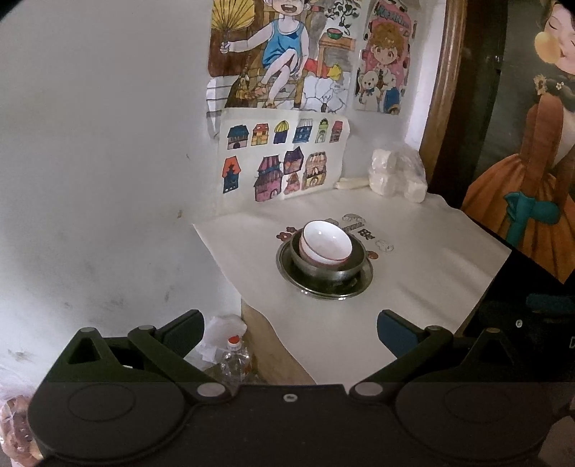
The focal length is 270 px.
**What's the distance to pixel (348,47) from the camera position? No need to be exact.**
51 centimeters

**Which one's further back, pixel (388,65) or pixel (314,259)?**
pixel (388,65)

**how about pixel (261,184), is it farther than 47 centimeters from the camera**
yes

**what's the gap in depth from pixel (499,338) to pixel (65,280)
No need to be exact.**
33 centimeters

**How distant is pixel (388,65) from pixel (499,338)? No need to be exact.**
81 centimeters

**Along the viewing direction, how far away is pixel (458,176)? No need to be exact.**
95 centimeters

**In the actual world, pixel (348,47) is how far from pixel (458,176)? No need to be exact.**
74 centimeters

